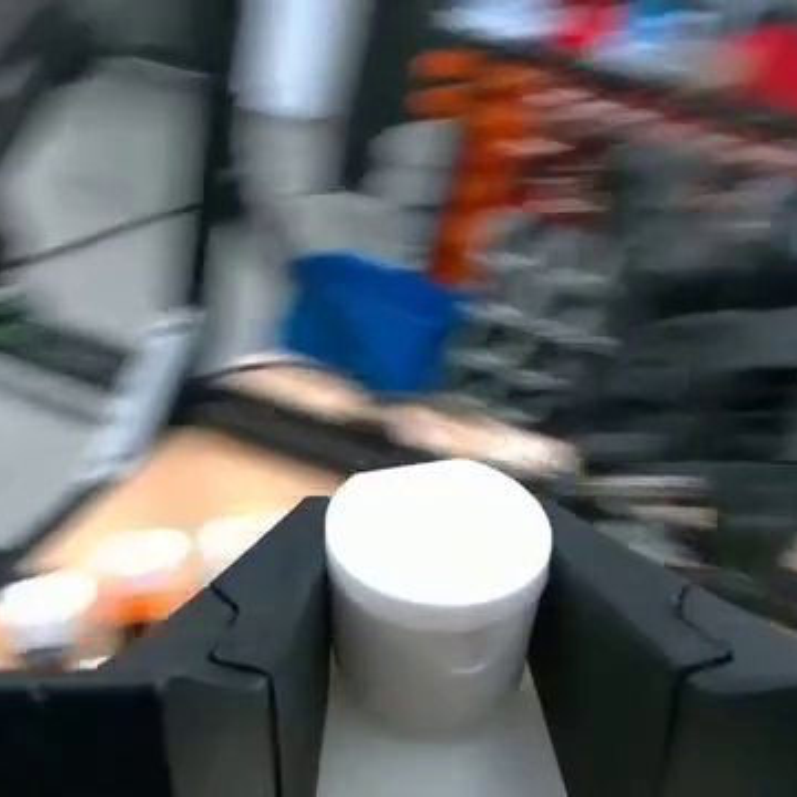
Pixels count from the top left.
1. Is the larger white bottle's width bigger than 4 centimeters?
No.
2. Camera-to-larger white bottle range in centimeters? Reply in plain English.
8.1 centimeters from the camera.
